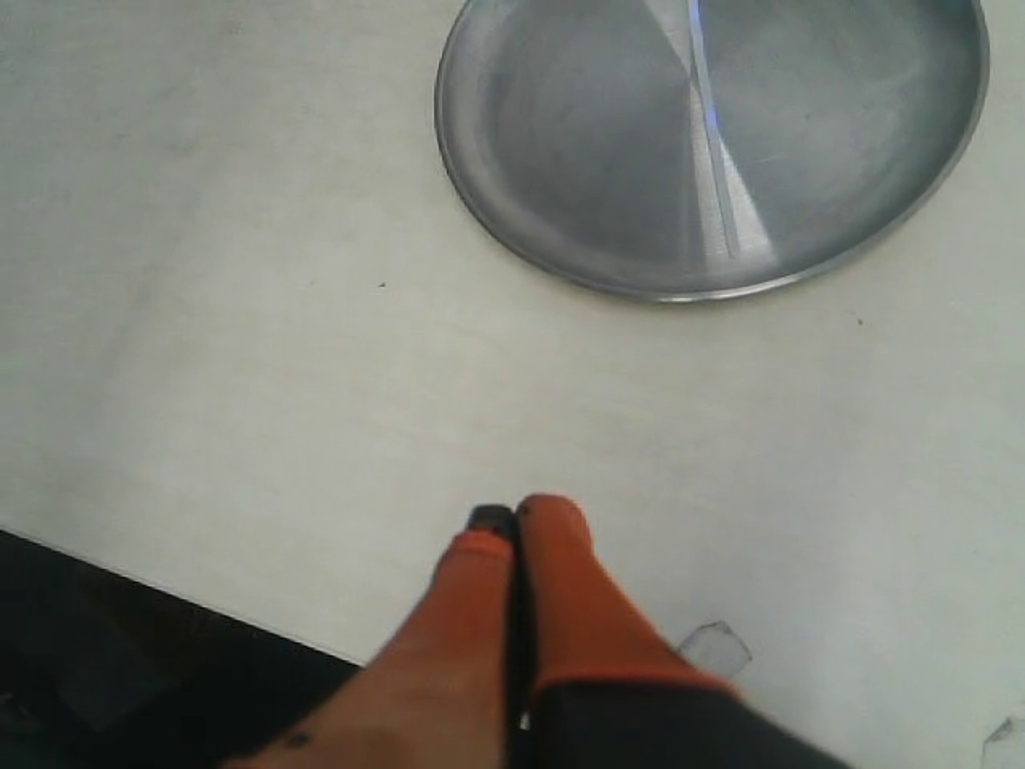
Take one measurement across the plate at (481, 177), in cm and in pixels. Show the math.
True size ≈ 24.6 cm
Edge pixels: (441, 152), (963, 152)
Size in the image = 963 − 441 = 522 px
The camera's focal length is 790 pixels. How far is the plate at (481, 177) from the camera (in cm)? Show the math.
Distance = focal length × true size ÷ size in the image = 790 × 24.6 ÷ 522 = 37.2 cm
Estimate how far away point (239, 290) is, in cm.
42.6
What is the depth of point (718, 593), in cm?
31.7
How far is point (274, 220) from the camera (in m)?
0.438
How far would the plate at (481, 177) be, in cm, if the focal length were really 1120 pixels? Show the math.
Distance = focal length × true size ÷ size in the image = 1120 × 24.6 ÷ 522 = 52.8 cm
